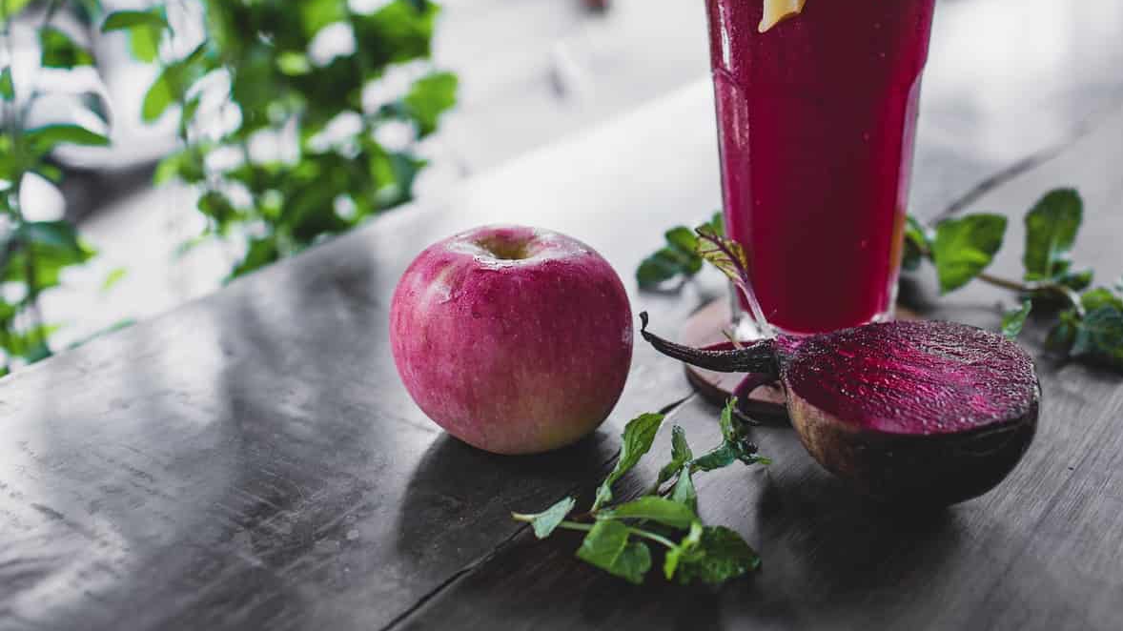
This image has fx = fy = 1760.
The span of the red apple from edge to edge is 7.7 cm.
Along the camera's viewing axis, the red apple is 53.9 cm out.
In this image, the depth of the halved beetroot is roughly 51.8 cm.
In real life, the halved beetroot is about 12.0 cm long.
